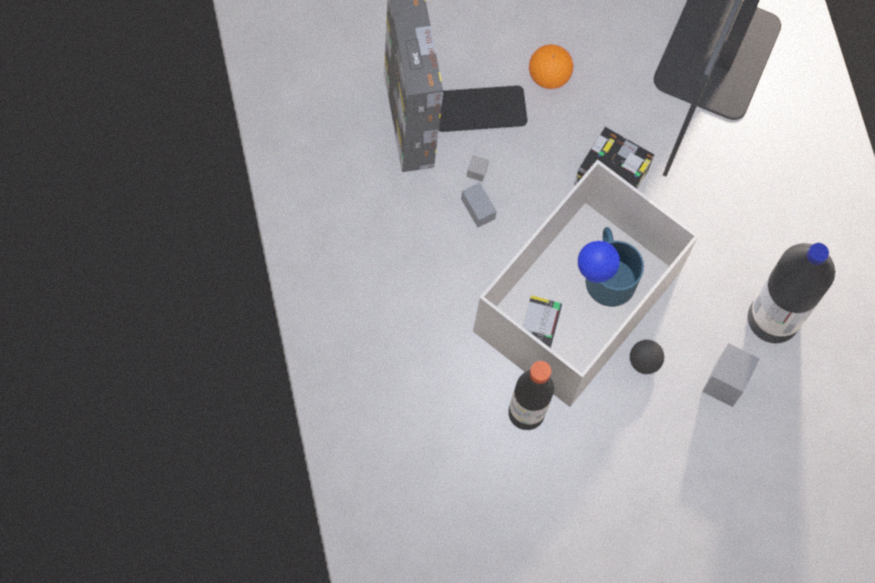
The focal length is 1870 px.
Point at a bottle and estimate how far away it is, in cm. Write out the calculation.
Pixel: (791, 291)
Opposite edges: (769, 274), (814, 307)
Size in the image = sqrt((814 - 769)**2 + (307 - 274)**2) = 56 px
Actual size ~ 8.5 cm
Distance = focal length * actual size / size in the image = 1870 * 8.5 / 56 = 283.8 cm
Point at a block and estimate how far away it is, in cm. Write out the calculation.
Pixel: (730, 374)
Opposite edges: (715, 367), (747, 383)
Size in the image = sqrt((747 - 715)**2 + (383 - 367)**2) = 36 px
Actual size ~ 5.5 cm
Distance = focal length * actual size / size in the image = 1870 * 5.5 / 36 = 285.7 cm
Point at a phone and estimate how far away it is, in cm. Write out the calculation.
Pixel: (483, 108)
Opposite edges: (480, 87), (483, 128)
Size in the image = sqrt((483 - 480)**2 + (128 - 87)**2) = 41 px
Actual size ~ 7.3 cm
Distance = focal length * actual size / size in the image = 1870 * 7.3 / 41 = 333.0 cm
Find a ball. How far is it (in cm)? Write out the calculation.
Pixel: (646, 356)
Opposite edges: (629, 357), (663, 357)
Size in the image = 663 - 629 = 34 px
Actual size ~ 5.5 cm
Distance = focal length * actual size / size in the image = 1870 * 5.5 / 34 = 302.5 cm
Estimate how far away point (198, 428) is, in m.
3.629
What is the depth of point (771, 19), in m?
3.238
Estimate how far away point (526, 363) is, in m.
2.973
